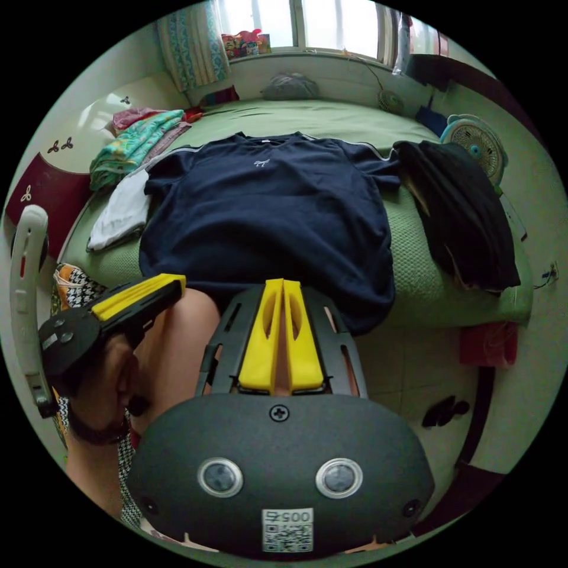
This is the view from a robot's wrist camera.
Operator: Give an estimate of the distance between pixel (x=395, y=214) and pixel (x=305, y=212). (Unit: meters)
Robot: 0.172
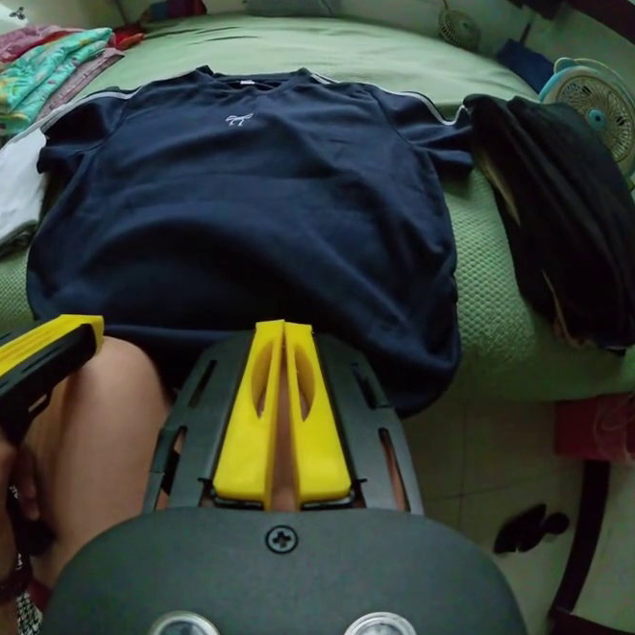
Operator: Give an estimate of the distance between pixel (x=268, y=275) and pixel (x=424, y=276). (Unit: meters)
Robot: 0.134
